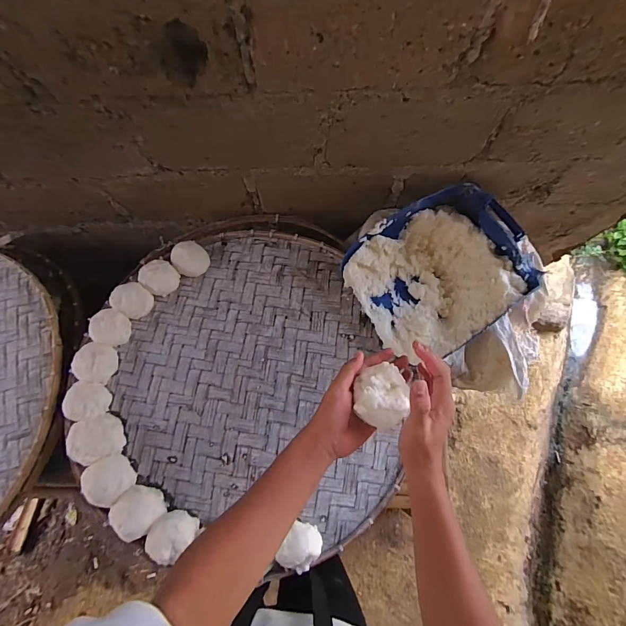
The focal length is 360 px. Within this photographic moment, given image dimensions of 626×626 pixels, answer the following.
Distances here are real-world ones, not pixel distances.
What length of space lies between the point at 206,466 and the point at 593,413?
144.7 cm

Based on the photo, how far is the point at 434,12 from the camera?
0.44m

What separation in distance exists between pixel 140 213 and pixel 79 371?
39.5cm

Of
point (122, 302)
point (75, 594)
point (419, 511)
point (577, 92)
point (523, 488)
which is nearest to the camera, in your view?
point (419, 511)

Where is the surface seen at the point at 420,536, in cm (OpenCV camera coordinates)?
(12.8, 26.7, 42.5)

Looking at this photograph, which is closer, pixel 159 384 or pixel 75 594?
pixel 159 384

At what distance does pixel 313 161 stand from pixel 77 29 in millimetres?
393

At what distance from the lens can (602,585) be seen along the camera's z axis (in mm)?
1153

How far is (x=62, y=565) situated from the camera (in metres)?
1.15

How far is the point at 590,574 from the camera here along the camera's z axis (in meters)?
1.18

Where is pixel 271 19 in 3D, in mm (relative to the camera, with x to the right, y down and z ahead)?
(-51, -365, 442)

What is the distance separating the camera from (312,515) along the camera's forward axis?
2.213 ft

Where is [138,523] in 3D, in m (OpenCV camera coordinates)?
(-0.305, 0.367, 0.621)

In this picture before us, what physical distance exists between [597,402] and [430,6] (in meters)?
1.51

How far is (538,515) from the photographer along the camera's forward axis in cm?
129.3

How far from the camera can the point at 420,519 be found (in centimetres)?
42.8

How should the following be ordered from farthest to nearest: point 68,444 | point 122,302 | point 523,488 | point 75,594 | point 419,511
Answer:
point 523,488 > point 75,594 > point 122,302 > point 68,444 > point 419,511

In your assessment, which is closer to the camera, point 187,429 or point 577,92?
point 577,92

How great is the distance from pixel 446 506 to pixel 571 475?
123.7 cm

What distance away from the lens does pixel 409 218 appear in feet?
2.56

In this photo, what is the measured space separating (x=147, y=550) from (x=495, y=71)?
0.96m

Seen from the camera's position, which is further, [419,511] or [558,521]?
[558,521]

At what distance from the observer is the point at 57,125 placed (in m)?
0.58
